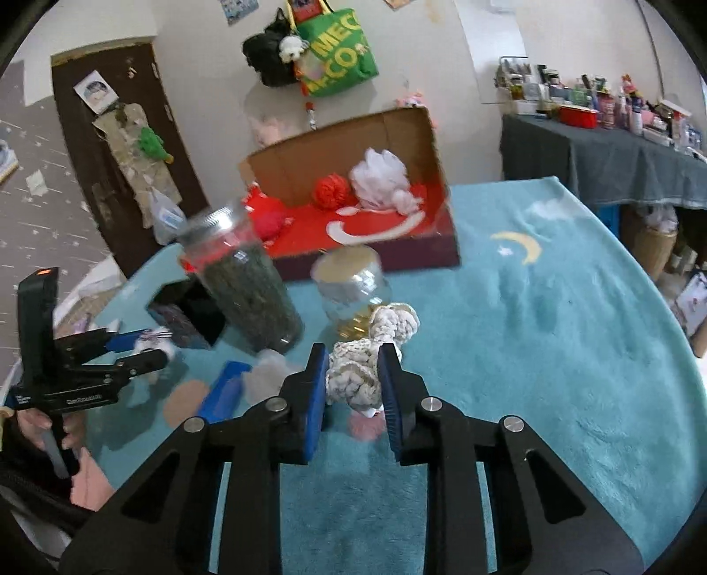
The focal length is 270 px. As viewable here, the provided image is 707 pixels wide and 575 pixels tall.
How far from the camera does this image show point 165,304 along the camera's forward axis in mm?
222

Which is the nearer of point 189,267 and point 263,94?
point 189,267

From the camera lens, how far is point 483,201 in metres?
0.351

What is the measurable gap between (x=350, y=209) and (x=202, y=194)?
1.635 metres

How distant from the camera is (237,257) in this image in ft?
0.578

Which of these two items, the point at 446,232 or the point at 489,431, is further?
the point at 446,232

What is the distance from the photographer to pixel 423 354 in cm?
18.5

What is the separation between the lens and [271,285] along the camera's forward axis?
20.2cm

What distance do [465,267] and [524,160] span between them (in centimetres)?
91.6

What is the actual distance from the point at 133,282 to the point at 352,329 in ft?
2.230

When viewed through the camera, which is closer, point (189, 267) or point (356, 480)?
point (356, 480)

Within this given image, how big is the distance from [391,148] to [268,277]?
1.125ft

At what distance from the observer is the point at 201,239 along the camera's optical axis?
0.516ft

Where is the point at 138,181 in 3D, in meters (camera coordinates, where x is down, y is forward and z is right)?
(-0.551, 1.079, -1.168)

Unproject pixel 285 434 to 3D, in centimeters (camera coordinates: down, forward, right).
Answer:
(4.2, 6.5, -1.8)

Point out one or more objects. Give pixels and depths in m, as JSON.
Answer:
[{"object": "box", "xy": [367, 221], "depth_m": 0.377}, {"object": "red pompom", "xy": [329, 190], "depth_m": 0.434}, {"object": "teal desk", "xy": [553, 332], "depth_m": 0.157}, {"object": "white puff", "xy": [382, 177], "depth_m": 0.390}, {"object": "small jar", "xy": [354, 283], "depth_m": 0.148}, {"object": "tall jar", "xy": [248, 288], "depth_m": 0.188}]

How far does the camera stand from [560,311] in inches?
6.57

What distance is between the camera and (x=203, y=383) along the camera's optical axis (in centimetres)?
20.5
